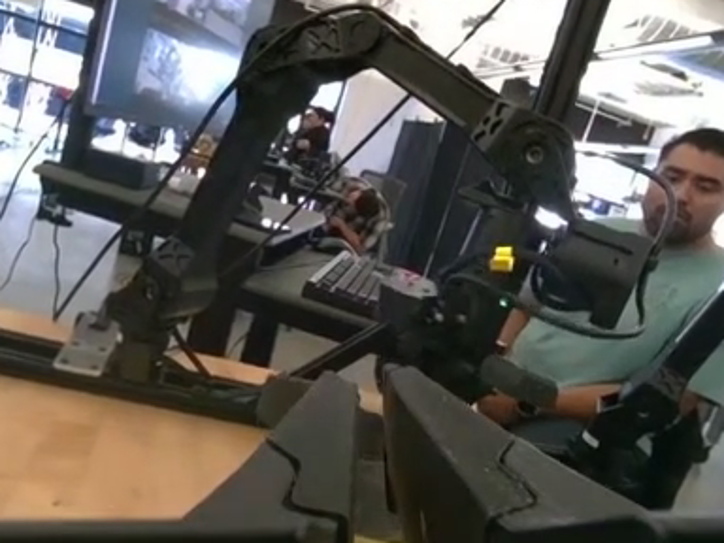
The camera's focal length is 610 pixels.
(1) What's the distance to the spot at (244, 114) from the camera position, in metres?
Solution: Approx. 0.578 m
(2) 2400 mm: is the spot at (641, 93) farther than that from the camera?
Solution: Yes
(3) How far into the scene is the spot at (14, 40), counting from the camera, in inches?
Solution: Approx. 180.9 in
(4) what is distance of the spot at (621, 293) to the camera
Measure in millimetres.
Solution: Approx. 470 mm
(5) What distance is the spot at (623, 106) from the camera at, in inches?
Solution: Approx. 202.8 in
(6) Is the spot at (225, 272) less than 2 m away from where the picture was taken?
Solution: Yes
